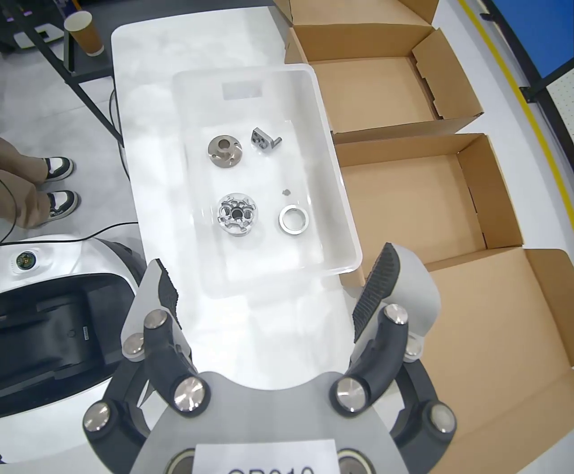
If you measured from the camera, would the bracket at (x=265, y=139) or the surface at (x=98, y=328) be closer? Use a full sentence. Between the surface at (x=98, y=328) and the bracket at (x=265, y=139), the nearer to the camera turns out to be the bracket at (x=265, y=139).
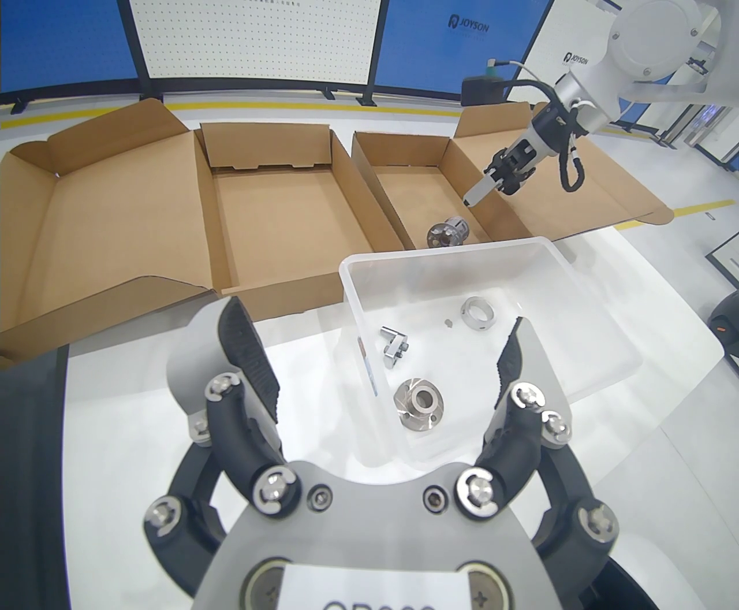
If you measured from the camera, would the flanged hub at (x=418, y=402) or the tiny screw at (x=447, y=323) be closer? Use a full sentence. Between the tiny screw at (x=447, y=323) and the flanged hub at (x=418, y=402), the nearer to the camera turns out to be the flanged hub.
